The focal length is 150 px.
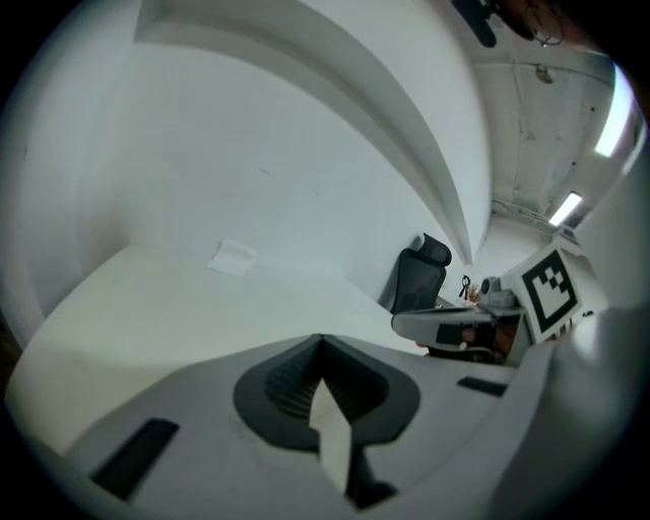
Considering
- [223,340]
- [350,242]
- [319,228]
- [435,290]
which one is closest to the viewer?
[223,340]

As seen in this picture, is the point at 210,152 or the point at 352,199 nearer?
the point at 210,152

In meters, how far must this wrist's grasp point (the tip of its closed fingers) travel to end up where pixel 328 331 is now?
0.23

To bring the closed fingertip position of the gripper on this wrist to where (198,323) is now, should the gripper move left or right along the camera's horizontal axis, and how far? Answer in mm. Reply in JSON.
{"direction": "left", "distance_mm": 215}

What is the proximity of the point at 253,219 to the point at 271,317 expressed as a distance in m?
0.28

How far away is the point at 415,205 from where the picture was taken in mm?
815

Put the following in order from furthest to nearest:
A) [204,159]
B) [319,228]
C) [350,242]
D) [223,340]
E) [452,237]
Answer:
[452,237]
[350,242]
[319,228]
[204,159]
[223,340]

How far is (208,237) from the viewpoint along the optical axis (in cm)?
36.7

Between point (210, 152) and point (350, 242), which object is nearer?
point (210, 152)

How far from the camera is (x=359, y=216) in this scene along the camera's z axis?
62.0cm

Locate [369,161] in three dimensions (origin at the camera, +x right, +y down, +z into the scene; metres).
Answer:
(0.176, -0.390, 0.538)

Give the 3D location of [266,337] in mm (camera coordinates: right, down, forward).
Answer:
(-102, 137, 241)

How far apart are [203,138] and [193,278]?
349 mm

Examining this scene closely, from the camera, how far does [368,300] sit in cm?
55.8

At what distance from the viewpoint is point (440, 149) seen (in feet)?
1.67

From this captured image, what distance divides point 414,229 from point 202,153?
1091 mm

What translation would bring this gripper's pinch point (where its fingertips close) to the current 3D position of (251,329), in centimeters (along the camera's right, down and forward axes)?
(-13.9, 7.1, 13.4)

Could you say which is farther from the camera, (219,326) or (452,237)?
(452,237)

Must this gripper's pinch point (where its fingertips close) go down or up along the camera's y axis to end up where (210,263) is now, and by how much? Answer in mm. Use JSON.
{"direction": "up", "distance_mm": 43}

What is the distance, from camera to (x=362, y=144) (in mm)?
491

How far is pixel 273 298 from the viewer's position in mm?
359

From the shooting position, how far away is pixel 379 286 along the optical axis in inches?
36.04

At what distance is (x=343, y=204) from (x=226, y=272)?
17.90 inches

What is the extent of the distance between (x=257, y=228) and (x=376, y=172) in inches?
20.44

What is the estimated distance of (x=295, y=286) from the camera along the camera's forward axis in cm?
45.1

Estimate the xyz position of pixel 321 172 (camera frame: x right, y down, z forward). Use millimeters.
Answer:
(-11, -289, 464)

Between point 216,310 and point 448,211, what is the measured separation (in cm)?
163.3
